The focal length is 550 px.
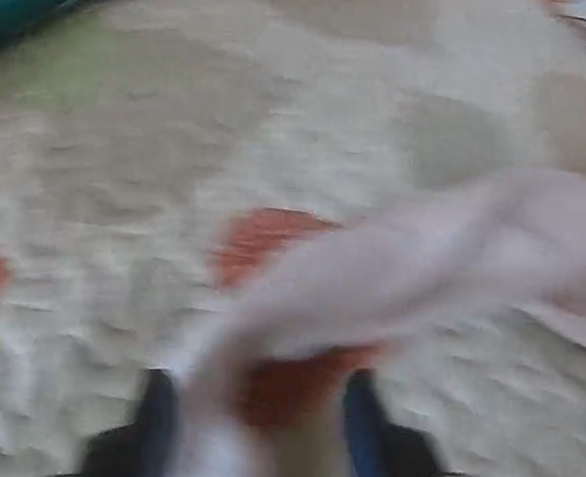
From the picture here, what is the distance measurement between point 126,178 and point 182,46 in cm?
9.1

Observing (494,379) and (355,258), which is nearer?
(355,258)

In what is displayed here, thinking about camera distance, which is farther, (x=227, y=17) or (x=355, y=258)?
(x=227, y=17)

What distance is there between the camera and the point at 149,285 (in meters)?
0.195

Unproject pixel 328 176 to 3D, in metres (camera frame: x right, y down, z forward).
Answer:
(0.015, -0.027, 0.238)

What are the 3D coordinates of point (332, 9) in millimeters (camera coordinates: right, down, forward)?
(25, -136, 307)

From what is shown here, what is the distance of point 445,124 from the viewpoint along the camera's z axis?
0.883ft

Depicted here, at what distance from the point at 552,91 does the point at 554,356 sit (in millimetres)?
175

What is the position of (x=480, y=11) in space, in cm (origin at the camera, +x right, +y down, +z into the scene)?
(12.9, -15.3, 33.5)

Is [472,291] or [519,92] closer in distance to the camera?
[472,291]

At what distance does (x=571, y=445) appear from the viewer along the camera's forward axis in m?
0.186

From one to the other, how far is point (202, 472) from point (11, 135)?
17.3 cm

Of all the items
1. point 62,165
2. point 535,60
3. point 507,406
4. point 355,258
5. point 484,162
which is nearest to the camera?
point 355,258

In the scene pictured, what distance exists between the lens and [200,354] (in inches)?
5.50

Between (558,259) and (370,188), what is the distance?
0.310 ft

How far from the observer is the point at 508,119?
0.281 meters

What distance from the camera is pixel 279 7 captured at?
0.985 feet

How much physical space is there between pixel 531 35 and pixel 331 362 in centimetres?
27.7

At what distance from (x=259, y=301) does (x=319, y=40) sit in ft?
0.617

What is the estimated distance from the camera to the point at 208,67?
0.261 m

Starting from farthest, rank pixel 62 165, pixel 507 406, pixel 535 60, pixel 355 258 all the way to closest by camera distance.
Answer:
pixel 535 60
pixel 62 165
pixel 507 406
pixel 355 258

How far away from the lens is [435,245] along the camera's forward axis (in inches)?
6.92

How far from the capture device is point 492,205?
0.188m
